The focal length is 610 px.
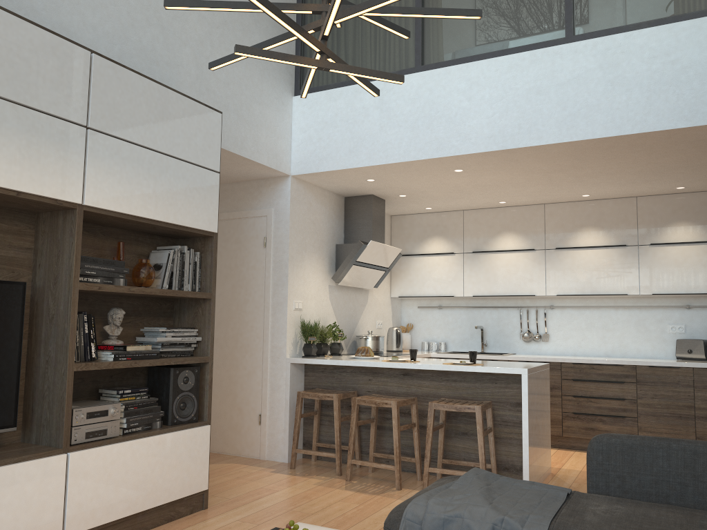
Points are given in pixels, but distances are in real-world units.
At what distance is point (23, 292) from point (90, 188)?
59 centimetres

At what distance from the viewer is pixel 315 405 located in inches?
200

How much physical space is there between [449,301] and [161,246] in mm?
3909

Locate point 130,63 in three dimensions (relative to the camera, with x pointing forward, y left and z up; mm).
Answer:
(3735, 1358, 1228)

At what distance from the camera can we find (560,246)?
6165mm

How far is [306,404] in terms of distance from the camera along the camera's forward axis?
5.22 m

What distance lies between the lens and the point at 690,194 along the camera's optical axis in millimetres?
5668

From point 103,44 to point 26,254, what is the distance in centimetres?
133

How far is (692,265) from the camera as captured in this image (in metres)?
5.61

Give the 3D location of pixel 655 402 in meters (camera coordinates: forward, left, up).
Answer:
(5.40, -2.67, -1.22)

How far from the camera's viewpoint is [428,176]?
521cm

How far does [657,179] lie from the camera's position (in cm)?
519

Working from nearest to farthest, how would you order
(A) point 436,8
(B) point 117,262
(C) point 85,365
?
(A) point 436,8 → (C) point 85,365 → (B) point 117,262

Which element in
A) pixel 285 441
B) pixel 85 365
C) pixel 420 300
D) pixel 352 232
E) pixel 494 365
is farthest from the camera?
pixel 420 300

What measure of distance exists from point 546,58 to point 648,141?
0.91 m

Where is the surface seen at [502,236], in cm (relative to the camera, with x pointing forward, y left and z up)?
(645, -157, 30)

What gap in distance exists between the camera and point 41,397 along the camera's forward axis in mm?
2979

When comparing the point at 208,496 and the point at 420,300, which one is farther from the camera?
the point at 420,300

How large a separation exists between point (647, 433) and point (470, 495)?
3.70 meters

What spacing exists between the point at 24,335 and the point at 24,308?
0.70ft

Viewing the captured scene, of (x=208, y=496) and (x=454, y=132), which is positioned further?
(x=454, y=132)

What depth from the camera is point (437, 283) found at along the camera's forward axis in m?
6.74
